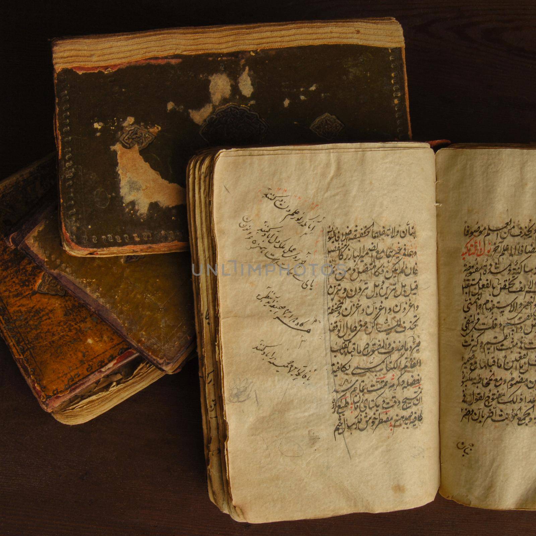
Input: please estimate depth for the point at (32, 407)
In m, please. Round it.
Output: Roughly 0.45 m from the viewpoint.
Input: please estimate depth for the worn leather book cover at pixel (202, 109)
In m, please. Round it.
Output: Roughly 0.40 m from the viewpoint.
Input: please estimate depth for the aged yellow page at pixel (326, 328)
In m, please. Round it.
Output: Roughly 0.39 m from the viewpoint.
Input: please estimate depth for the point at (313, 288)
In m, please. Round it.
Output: Roughly 0.38 m from the viewpoint.
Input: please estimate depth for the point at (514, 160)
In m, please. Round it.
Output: Roughly 0.39 m from the viewpoint.
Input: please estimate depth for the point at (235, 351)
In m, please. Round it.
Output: Roughly 0.38 m from the viewpoint.
